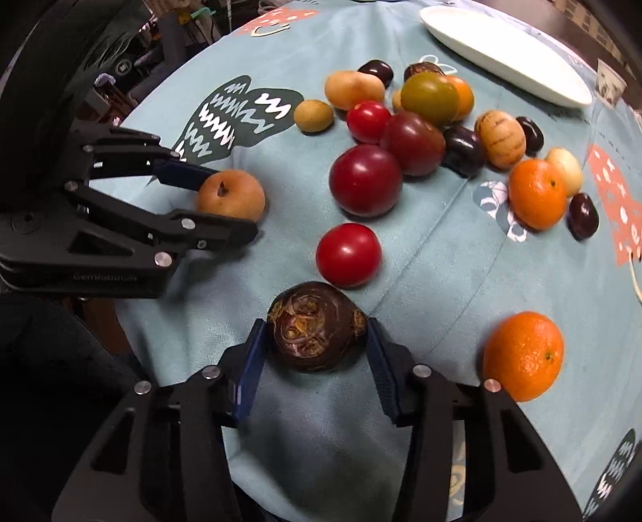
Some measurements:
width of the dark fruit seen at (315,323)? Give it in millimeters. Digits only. 42
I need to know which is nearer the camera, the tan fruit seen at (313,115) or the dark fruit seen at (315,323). dark fruit
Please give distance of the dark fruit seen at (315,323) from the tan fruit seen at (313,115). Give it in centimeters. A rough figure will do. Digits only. 14
